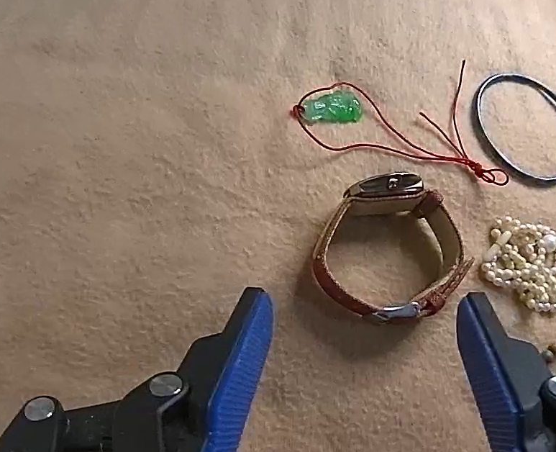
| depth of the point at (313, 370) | 16.1cm |
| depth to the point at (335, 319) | 16.7cm |
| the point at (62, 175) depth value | 17.2cm |
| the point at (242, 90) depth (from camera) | 19.2cm |
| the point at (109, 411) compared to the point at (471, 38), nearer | the point at (109, 411) |
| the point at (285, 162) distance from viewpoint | 18.4cm |
